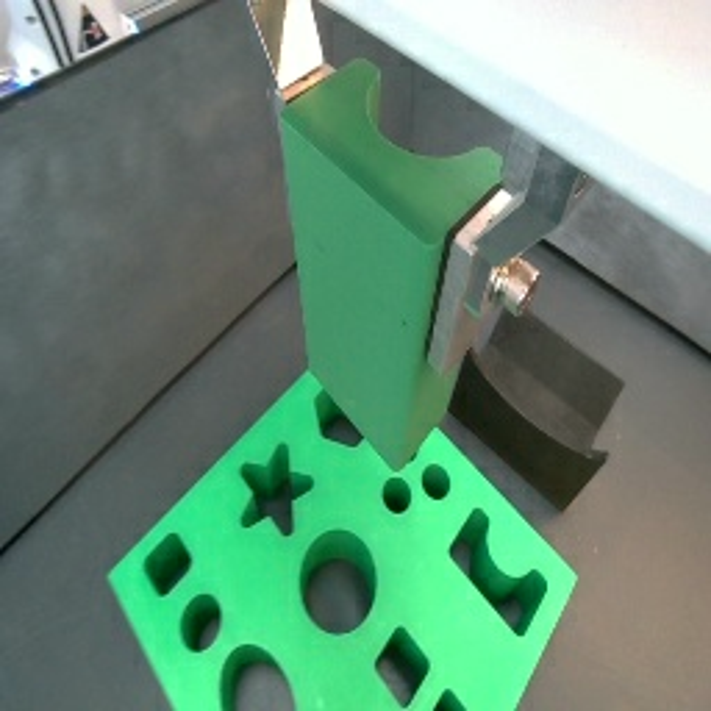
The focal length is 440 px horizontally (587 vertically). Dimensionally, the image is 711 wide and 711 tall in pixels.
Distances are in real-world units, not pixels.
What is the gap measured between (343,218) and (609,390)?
358 mm

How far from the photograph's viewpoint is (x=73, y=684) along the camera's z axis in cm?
30.2

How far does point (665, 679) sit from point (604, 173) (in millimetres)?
371

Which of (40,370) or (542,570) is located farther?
(40,370)

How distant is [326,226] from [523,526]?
24.8 centimetres

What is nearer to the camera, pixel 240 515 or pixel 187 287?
pixel 240 515

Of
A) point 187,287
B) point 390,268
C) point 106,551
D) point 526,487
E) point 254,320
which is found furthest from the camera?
point 254,320

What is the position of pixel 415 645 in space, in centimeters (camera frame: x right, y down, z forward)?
(4.4, 13.9, 28.0)

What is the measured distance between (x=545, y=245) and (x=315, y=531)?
0.39 m

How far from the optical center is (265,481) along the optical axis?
1.124ft

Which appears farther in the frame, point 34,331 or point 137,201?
point 137,201

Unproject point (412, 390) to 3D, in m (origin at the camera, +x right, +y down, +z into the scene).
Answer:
(0.023, 0.008, 0.156)

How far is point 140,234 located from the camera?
391 mm

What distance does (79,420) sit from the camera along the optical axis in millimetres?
367

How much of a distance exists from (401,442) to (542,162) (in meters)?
0.11

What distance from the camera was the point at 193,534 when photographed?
0.30 m

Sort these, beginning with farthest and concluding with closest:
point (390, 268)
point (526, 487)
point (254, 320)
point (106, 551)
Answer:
point (254, 320), point (526, 487), point (106, 551), point (390, 268)

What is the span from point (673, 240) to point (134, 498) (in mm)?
549

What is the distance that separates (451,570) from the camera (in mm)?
297

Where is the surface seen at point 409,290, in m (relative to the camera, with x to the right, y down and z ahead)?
(0.018, -0.015, 0.127)

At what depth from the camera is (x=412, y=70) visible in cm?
58.3

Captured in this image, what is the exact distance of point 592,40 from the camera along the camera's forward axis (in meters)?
0.06

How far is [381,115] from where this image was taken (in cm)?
55.4
